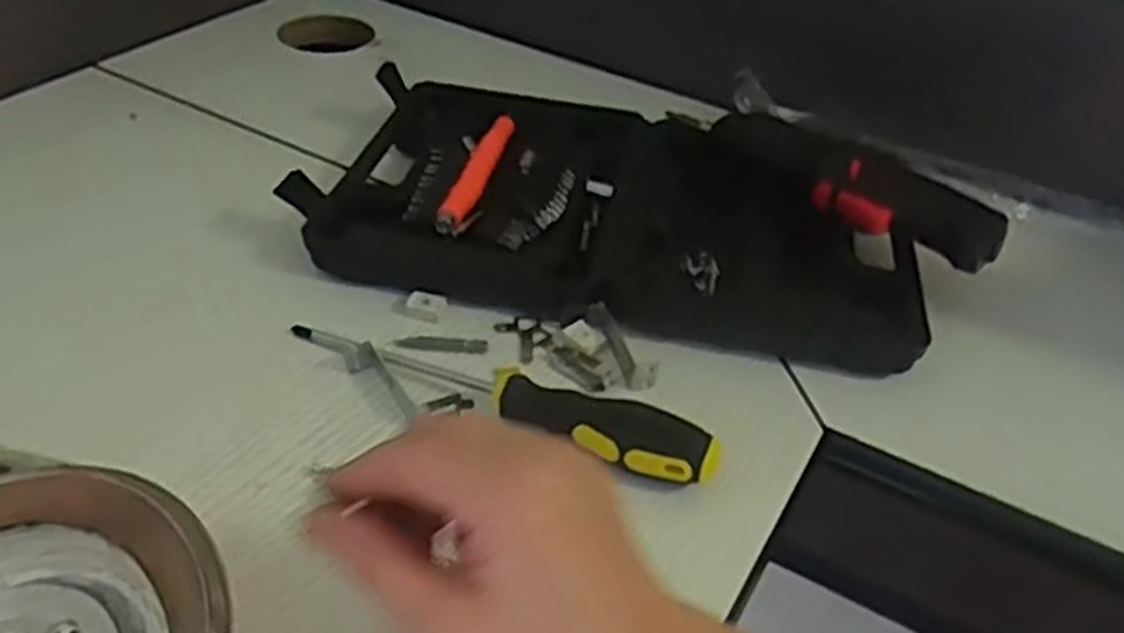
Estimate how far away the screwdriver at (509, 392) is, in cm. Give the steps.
Opposite edges: (296, 325), (717, 465)
Physical size parallel to the image plane ≈ 21.3 cm
Size in the image = √((717 - 296)² + (465 - 325)²) = 444 px
Focal length ≈ 920 px
Distance = focal length · physical size / size in the image = 920 · 21.3 / 444 = 44.1 cm
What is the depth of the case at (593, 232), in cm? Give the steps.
Opposite edges: (357, 158), (987, 265)
Physical size parallel to the image plane ≈ 39.1 cm
Size in the image = √((987 - 357)² + (265 - 158)²) = 639 px
Distance = focal length · physical size / size in the image = 920 · 39.1 / 639 = 56.3 cm
